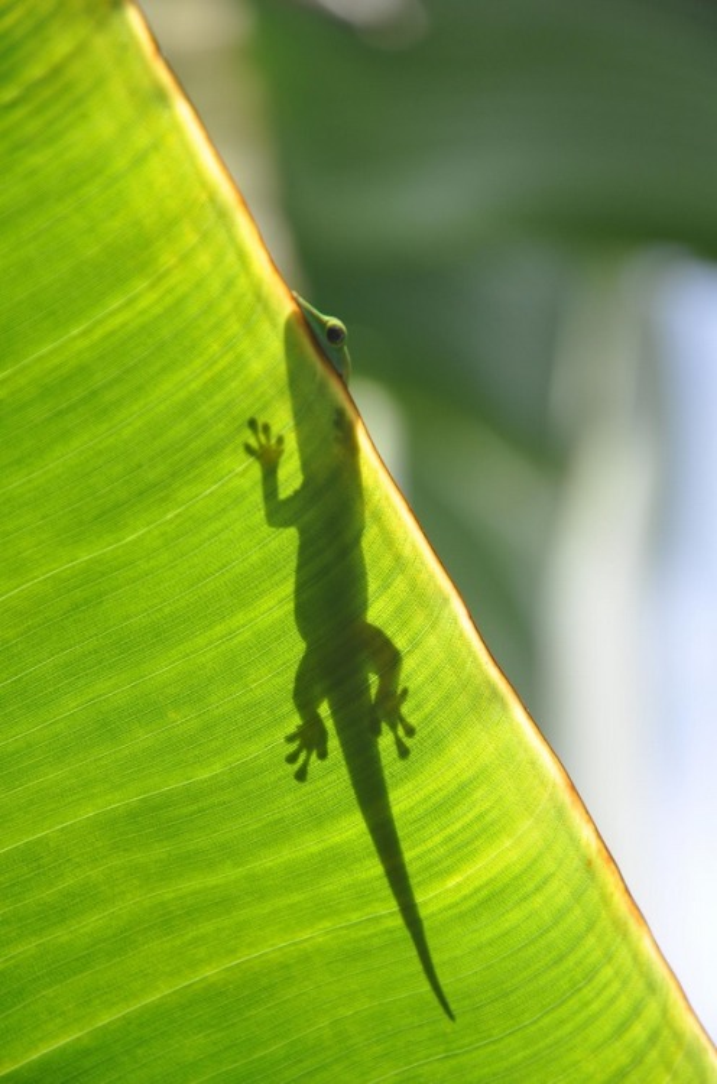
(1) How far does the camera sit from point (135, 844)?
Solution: Around 11.7 inches.
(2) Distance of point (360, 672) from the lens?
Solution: It's about 11.8 inches away.
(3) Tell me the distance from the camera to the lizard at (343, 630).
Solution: Estimated at 11.6 inches.
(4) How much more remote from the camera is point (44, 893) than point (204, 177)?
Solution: About 1.5 inches.
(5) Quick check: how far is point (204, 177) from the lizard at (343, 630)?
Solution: approx 3.1 inches
